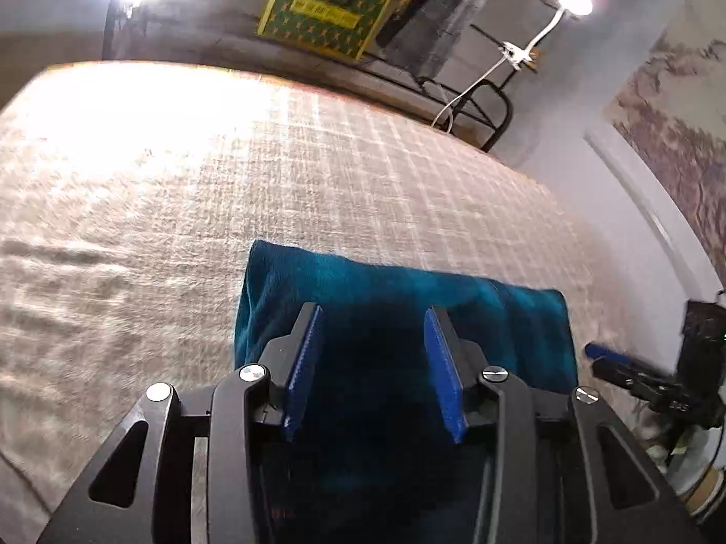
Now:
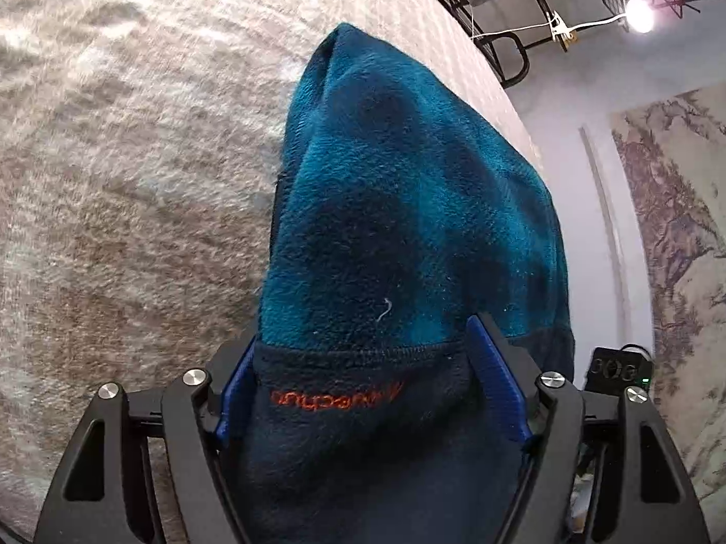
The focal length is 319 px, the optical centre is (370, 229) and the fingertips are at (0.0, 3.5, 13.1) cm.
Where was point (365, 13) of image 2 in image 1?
[291, 189]
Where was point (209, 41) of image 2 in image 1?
[175, 287]
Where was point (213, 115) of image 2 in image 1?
[192, 341]
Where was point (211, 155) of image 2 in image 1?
[197, 367]
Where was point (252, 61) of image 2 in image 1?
[207, 290]
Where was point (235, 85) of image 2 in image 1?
[200, 315]
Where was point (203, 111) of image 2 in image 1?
[185, 340]
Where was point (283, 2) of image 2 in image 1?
[217, 225]
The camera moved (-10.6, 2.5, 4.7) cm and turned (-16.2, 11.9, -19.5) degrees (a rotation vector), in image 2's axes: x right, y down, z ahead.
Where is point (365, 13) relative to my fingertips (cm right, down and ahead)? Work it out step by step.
Same point in image 1: (291, 189)
Lens distortion: noticeable, but triangulation still works here
Without the rotation = (291, 189) rotated by (16.2, -11.9, 19.5) degrees = (244, 44)
Parallax in x = 244 - 365 = -121 px
Pixels from centre = 244 - 370 = -126 px
Depth = (focal length · move right - pixels from centre · move ahead) / parallax = (319 · (-10.6) - (-126) · 4.7) / (-121) = (-3381.4 - (-592.2)) / (-121) = -2789.2 / (-121) = 23.1 cm
Right of the camera ≈ -0.4 cm
Down from the camera ≈ -18.7 cm
From the fingertips = (right, down, depth) - fingertips = (-0.4, -18.7, 23.1) - (0.0, 3.5, 13.1) = (-0.4, -22.2, 10.0) cm
Between the fingers? no
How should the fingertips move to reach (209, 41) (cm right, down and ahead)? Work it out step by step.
Same point in image 1: (175, 287)
Lens distortion: too large to triangulate
Estimated depth ≈ 12.1 cm
Right of the camera ≈ -7.9 cm
Down from the camera ≈ -9.2 cm
From the fingertips = (right, down, depth) - fingertips = (-7.9, -9.2, 12.1) - (0.0, 3.5, 13.1) = (-7.9, -12.7, -1.0) cm
Between the fingers? no
